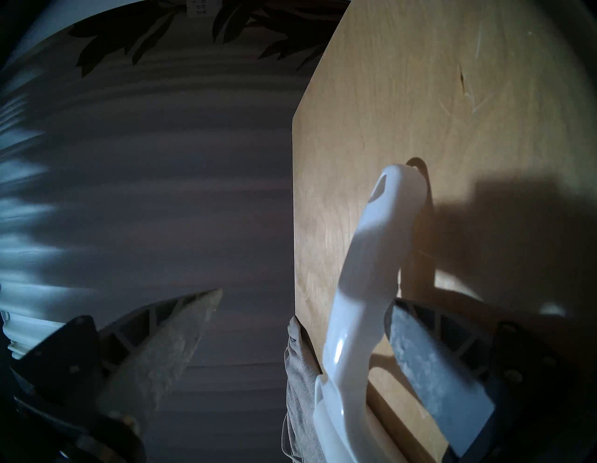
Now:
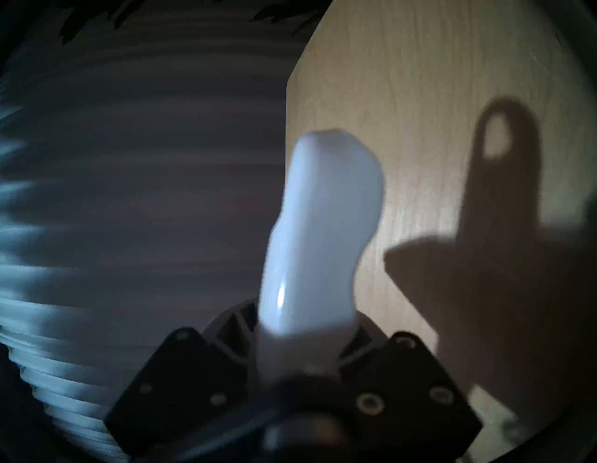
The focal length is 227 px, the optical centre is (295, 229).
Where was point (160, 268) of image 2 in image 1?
[177, 290]
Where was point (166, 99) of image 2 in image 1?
[183, 132]
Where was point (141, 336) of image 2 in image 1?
hidden
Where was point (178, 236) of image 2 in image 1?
[194, 259]
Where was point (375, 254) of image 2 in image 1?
hidden
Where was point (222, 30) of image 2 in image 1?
[233, 68]
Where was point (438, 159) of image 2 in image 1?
hidden
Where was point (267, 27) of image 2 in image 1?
[274, 63]
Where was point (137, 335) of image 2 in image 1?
hidden
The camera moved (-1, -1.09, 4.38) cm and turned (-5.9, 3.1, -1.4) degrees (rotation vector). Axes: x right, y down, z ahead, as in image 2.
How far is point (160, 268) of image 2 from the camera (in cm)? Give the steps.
Match in image 1: (177, 290)
Lens distortion: too large to triangulate
Depth by eye ~ 102.4 cm
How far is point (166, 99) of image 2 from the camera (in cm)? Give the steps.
Match in image 1: (183, 132)
Lens distortion: too large to triangulate
Depth by eye ~ 83.1 cm
